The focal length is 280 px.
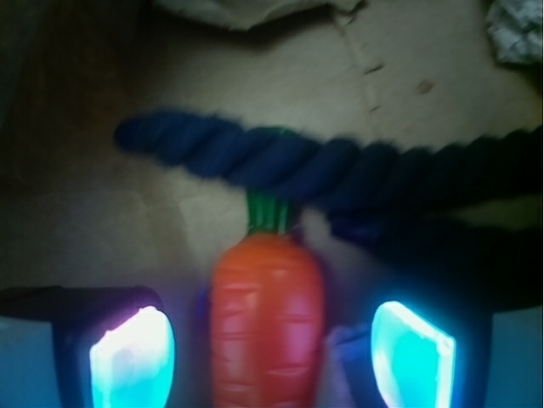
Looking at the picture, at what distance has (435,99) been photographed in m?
0.098

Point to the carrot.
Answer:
(267, 326)

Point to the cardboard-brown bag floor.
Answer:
(85,212)

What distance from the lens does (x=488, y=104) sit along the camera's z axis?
9.3 centimetres

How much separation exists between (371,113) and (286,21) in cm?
5.4

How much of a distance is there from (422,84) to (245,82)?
71 millimetres

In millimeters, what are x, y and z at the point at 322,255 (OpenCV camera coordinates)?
(23, 17, 102)

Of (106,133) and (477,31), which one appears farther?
(106,133)

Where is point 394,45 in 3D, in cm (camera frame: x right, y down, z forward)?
(5.2, -6.3, 10.3)

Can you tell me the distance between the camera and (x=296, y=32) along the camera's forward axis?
0.376 feet

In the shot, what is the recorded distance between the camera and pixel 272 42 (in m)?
0.117

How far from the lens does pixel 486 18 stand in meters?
0.094

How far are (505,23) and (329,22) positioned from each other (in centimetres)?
6.3

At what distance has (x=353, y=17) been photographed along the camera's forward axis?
0.107 m

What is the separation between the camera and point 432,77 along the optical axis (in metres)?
0.099

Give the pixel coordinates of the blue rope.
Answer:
(281, 161)

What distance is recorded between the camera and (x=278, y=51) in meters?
0.117

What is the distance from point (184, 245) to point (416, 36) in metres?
0.125
